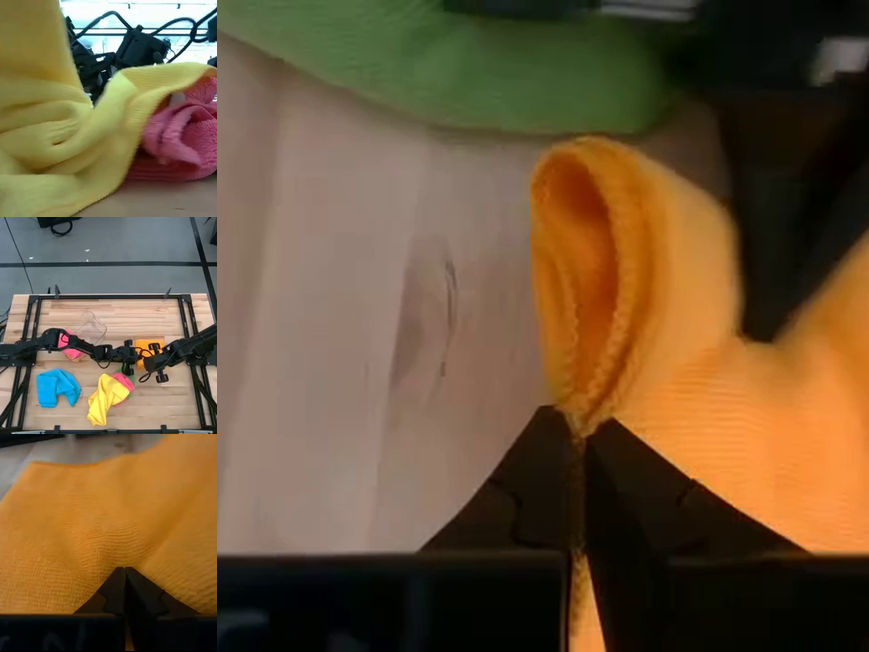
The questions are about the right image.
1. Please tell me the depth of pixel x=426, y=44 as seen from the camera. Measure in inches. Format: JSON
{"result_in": 6.1}
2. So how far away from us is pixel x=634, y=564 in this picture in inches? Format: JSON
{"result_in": 2.8}
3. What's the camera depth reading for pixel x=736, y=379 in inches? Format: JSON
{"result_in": 6.3}
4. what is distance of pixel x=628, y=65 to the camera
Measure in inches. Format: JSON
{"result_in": 6.4}
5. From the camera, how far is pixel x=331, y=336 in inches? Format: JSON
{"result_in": 6.6}
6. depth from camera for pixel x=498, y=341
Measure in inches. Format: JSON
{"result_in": 6.8}
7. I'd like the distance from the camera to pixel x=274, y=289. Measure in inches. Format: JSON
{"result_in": 6.5}
